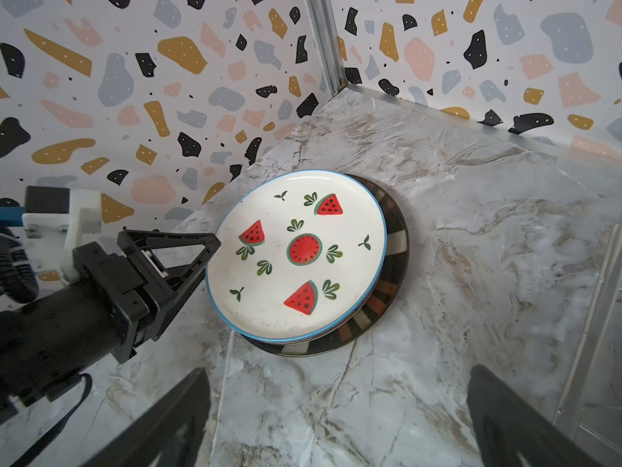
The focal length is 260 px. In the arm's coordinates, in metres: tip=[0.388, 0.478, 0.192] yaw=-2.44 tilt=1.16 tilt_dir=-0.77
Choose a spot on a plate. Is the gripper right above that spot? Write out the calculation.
Plate: pixel (294, 267)
Going straight down, the gripper lands at: (386, 427)
Error right in the image ≈ -0.082 m
Error up in the image ≈ 0.134 m
Image right, in the arm's axes = (cos(yaw), sin(yaw)) = (cos(-2.44), sin(-2.44)) = (-0.764, -0.645)
Image up, in the arm's axes = (-sin(yaw), cos(yaw)) = (0.645, -0.764)
Move = error right × image right + error up × image up = -0.082 × (-0.764, -0.645) + 0.134 × (0.645, -0.764) = (0.149, -0.049) m
Target = tip + move = (0.388, 0.478) + (0.149, -0.049) = (0.537, 0.429) m
Distance to move = √(0.149² + (-0.049)²) = 0.157 m
Lined up (within 0.02 m)? 0.157 ≥ 0.02, so no
